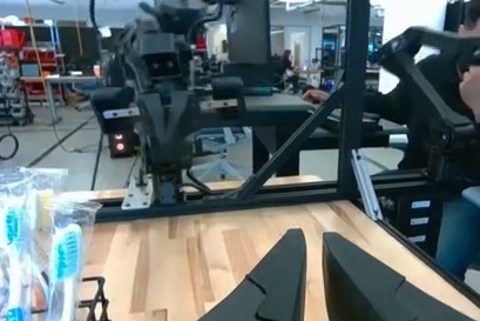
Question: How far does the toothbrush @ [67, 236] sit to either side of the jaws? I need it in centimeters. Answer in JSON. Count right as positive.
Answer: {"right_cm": -13.0}

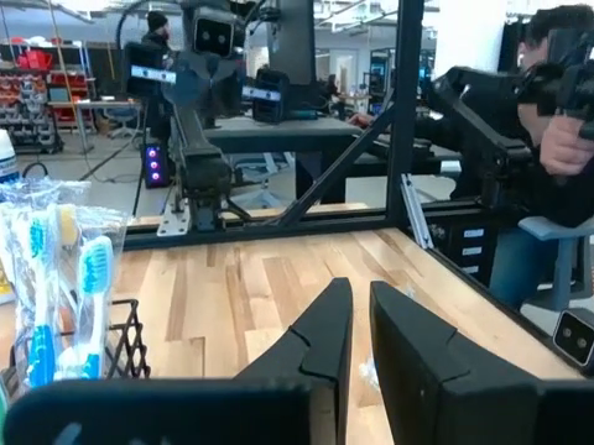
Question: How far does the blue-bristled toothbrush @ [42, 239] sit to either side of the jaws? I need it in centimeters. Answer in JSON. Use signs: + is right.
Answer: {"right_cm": -16.8}

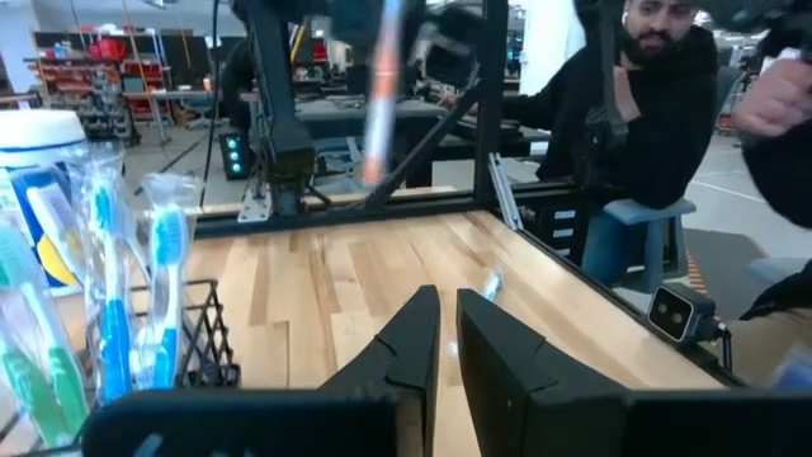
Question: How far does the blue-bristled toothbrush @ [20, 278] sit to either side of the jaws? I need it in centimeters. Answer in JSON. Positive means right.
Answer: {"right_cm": -19.2}

